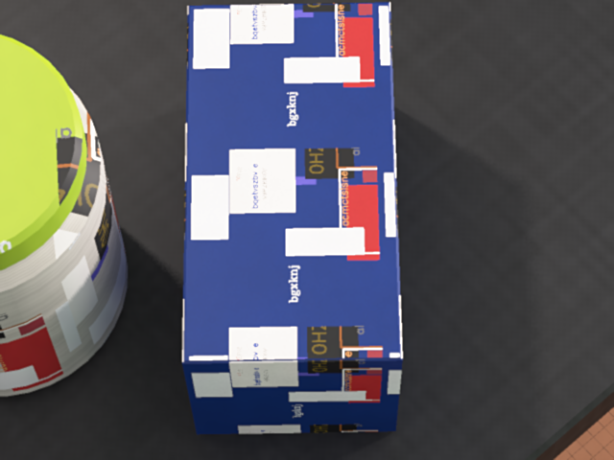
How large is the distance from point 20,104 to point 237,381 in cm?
11.1

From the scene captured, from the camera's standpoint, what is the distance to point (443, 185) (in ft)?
2.309

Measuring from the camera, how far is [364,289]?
0.611 metres

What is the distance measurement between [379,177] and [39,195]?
11.3 centimetres

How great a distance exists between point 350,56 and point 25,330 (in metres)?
0.139

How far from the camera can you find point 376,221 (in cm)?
62.0

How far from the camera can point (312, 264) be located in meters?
0.615

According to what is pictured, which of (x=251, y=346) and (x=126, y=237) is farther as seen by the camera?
(x=126, y=237)

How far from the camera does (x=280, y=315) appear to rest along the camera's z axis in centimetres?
60.8

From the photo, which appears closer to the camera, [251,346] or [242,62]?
[251,346]

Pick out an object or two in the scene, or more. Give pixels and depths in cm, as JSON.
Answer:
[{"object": "box", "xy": [291, 219], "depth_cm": 62.1}]

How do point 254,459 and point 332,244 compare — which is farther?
point 254,459

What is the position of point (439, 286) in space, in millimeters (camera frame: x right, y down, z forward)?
(47, 20, 688)

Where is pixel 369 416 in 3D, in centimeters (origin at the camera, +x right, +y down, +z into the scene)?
(2.1, 6.2, 65.1)

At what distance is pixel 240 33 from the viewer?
64.9 centimetres

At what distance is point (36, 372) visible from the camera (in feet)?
2.145

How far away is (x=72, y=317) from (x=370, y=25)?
0.451 feet

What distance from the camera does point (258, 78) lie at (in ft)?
2.105
